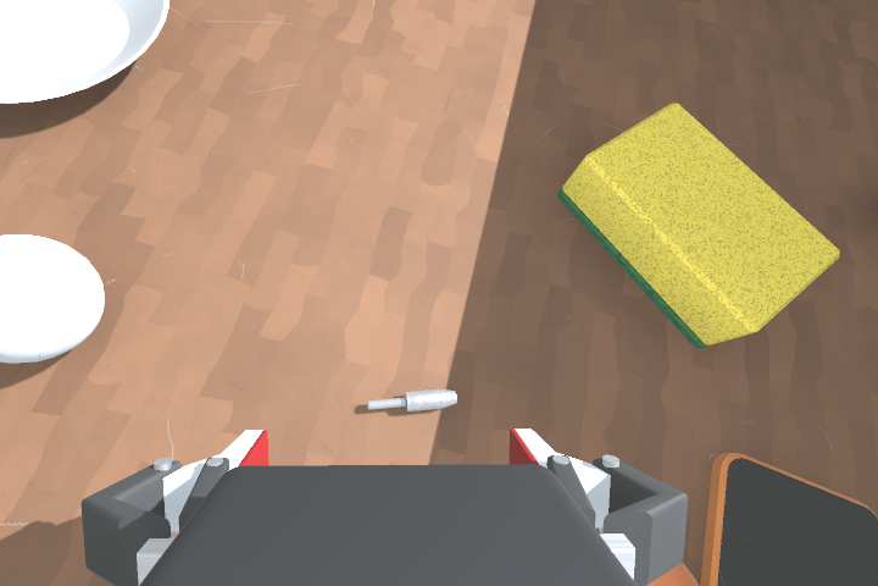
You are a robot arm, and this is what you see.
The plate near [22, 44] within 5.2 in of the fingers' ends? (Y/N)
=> N.
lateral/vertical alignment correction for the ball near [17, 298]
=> Left by 5.4 in; up by 2.2 in.
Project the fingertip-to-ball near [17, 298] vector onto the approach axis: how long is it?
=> Roughly 0.4 in.
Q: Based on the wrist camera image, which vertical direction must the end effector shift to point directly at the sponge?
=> Up.
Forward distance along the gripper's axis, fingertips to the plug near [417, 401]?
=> Roughly 1.5 in.
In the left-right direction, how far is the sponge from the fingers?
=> Right by 5.8 in.
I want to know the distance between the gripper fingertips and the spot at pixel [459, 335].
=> Roughly 3.0 in.
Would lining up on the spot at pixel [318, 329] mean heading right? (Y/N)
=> N.
